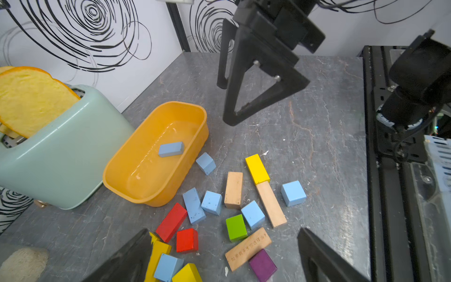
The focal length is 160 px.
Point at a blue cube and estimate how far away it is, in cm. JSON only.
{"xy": [205, 162], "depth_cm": 34.2}
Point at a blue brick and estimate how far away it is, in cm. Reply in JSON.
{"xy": [196, 214], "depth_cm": 29.7}
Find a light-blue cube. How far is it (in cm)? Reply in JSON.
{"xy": [293, 193], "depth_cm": 27.3}
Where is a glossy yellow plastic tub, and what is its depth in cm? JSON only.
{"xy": [144, 177], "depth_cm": 37.9}
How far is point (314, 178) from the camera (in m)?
0.31
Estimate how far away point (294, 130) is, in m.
0.38
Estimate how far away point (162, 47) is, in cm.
69.5
